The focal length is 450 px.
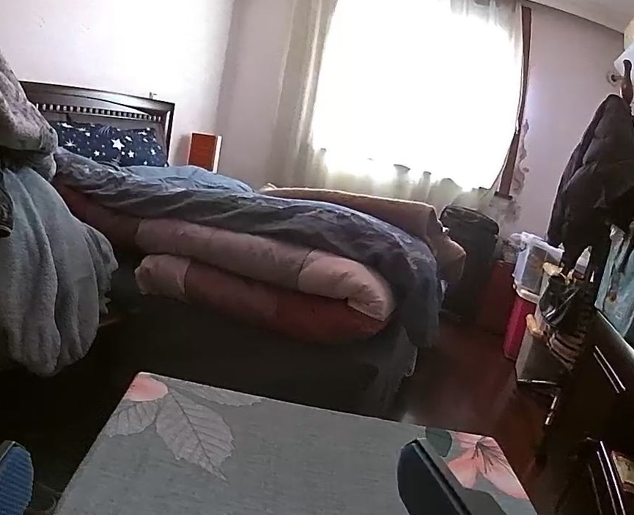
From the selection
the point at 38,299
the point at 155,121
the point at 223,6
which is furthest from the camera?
the point at 223,6

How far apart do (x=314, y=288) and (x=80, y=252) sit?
0.45 metres

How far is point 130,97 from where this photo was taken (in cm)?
262.6

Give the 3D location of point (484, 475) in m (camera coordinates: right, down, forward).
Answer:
(0.249, 0.288, 0.546)

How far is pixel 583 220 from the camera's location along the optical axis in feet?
5.10

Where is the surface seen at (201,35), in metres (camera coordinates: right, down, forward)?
(-0.817, -1.799, 3.197)

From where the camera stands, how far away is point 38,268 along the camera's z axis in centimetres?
63.2

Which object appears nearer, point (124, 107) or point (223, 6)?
point (124, 107)

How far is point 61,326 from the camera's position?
0.69 meters

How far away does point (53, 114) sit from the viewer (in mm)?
2072

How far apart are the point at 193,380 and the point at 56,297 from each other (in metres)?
0.36

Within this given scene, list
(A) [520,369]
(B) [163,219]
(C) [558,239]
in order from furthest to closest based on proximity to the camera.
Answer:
(A) [520,369]
(C) [558,239]
(B) [163,219]

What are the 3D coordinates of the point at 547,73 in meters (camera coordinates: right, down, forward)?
(1.769, -1.374, 2.818)

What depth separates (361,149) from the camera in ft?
10.96

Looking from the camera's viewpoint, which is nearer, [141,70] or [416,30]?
[141,70]

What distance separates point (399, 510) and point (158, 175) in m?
2.08

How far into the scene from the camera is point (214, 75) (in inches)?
137.78

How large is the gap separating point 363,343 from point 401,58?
2897mm

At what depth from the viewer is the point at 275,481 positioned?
1.475ft

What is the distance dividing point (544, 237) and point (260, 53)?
101.97 inches

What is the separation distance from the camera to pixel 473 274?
9.554 ft

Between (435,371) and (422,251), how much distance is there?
1.48 metres
